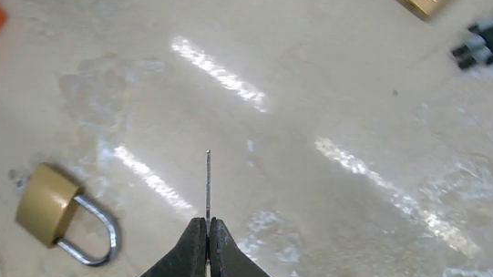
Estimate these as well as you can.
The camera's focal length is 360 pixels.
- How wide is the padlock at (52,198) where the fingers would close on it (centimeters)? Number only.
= 5.9
